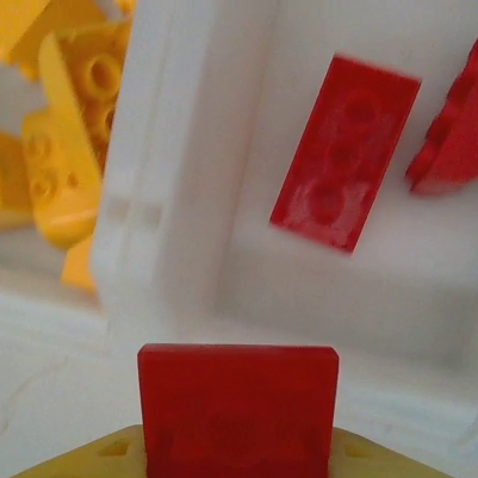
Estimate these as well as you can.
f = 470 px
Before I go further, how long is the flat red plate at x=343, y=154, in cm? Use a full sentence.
Taking its longest dimension, the flat red plate at x=343, y=154 measures about 6.2 cm.

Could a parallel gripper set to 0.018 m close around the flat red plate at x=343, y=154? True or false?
False.

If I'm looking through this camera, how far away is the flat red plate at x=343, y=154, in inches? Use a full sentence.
Looking through the camera, the flat red plate at x=343, y=154 is about 6.3 in away.

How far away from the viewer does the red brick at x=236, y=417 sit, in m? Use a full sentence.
Measured from the camera, the red brick at x=236, y=417 is 0.077 m away.

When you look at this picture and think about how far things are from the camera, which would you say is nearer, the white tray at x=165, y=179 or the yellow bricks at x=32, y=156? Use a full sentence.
Of the white tray at x=165, y=179 and the yellow bricks at x=32, y=156, the lower depth value goes to the white tray.

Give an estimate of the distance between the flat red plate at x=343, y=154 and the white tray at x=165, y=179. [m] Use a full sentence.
Measured point to point, the flat red plate at x=343, y=154 and the white tray at x=165, y=179 are 0.071 m apart.

